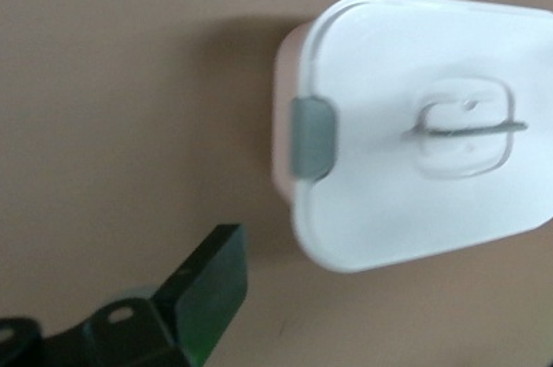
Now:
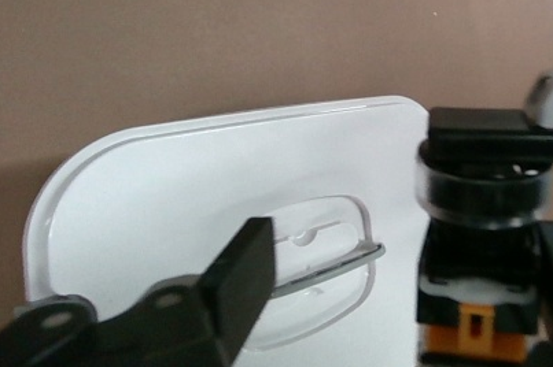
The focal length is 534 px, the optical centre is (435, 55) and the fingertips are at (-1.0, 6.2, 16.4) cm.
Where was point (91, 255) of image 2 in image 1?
[338, 76]
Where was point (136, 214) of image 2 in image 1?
[366, 55]
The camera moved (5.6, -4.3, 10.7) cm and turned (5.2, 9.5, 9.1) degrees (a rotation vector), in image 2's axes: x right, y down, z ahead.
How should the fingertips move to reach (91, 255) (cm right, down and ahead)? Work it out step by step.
Match in image 1: (338, 76)
Lens distortion: small
Corrected for the turn = (338, 76) rotated by (-5.2, -9.5, -9.1) degrees = (251, 150)
Parallax in x = 251 - 91 = 160 px
Pixels from centre = 251 - 435 = -184 px
Depth = (focal length * move right - pixels from centre * move ahead) / parallax = (534 * 5.6 - (-184) * 10.7) / 160 = (2990.4 - (-1968.8)) / 160 = 4959.2 / 160 = 31.0 cm
Right of the camera ~ -20.2 cm
Down from the camera ~ 11.8 cm
From the fingertips = (right, down, depth) - fingertips = (-20.2, 11.8, 31.0) - (-1.0, 6.2, 16.4) = (-19.2, 5.6, 14.6) cm
Between the fingers? no
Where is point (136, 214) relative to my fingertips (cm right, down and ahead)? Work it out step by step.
Match in image 1: (366, 55)
Lens distortion: small
Corrected for the turn = (366, 55) rotated by (-5.2, -9.5, -9.1) degrees = (278, 123)
Parallax in x = 278 - 136 = 142 px
Pixels from centre = 278 - 435 = -157 px
Depth = (focal length * move right - pixels from centre * move ahead) / parallax = (534 * 5.6 - (-157) * 10.7) / 142 = (2990.4 - (-1679.9)) / 142 = 4670.3 / 142 = 32.9 cm
Right of the camera ~ -18.6 cm
Down from the camera ~ 9.9 cm
From the fingertips = (right, down, depth) - fingertips = (-18.6, 9.9, 32.9) - (-1.0, 6.2, 16.4) = (-17.6, 3.7, 16.5) cm
Between the fingers? no
